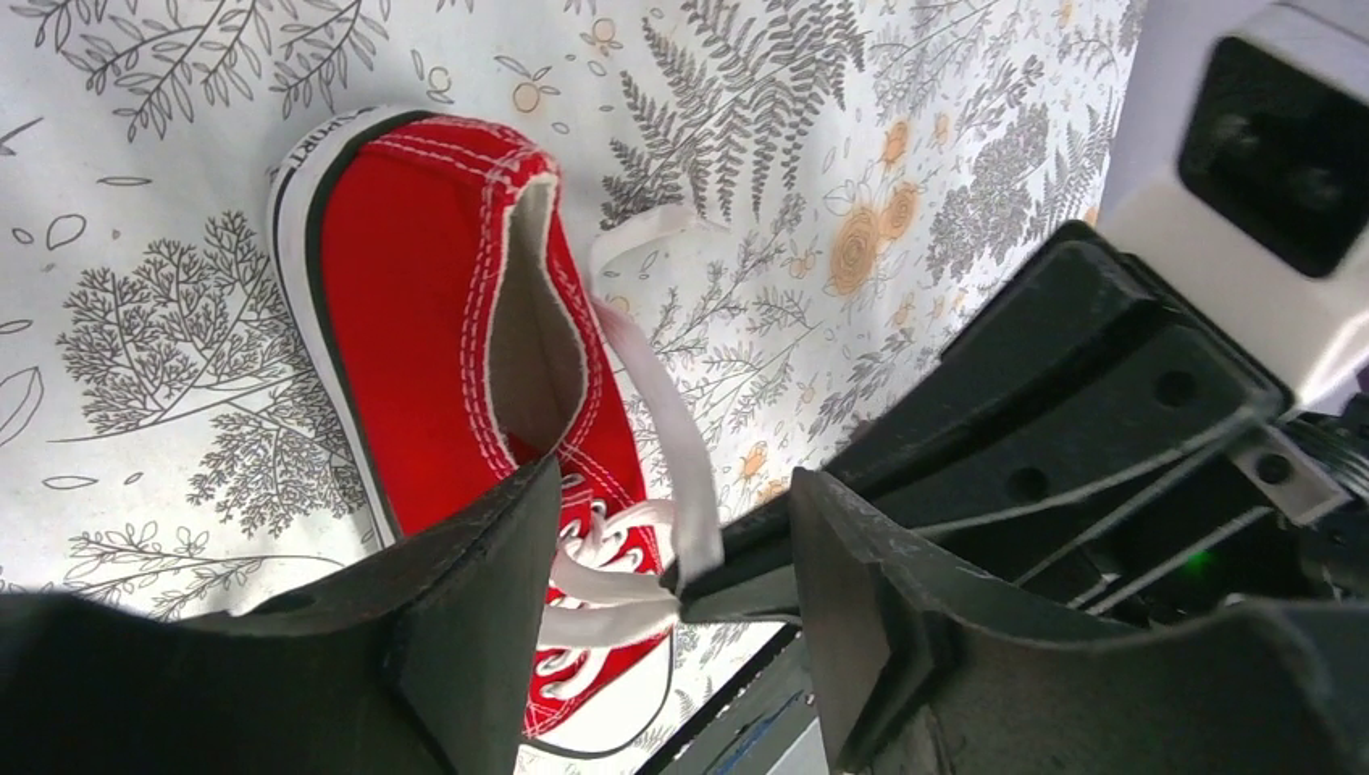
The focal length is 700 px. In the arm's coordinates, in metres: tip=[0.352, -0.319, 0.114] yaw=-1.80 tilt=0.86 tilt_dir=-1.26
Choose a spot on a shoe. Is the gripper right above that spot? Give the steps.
Shoe: pixel (454, 323)
Going straight down, the gripper lands at: (554, 411)
Offset right in the image: about -0.026 m
Offset up in the image: about 0.033 m
Image right, in the arm's axes = (cos(yaw), sin(yaw)) = (cos(-1.80), sin(-1.80)) = (-0.227, -0.974)
Image up, in the arm's axes = (-sin(yaw), cos(yaw)) = (0.974, -0.227)
Move = offset right * image right + offset up * image up = -0.026 * (-0.227, -0.974) + 0.033 * (0.974, -0.227) = (0.038, 0.018) m
Target = tip + move = (0.352, -0.319) + (0.038, 0.018) = (0.390, -0.301) m
Length of the move = sqrt(0.038^2 + 0.018^2) = 0.042 m
Lined up (within 0.02 m)? 0.042 >= 0.02, so no
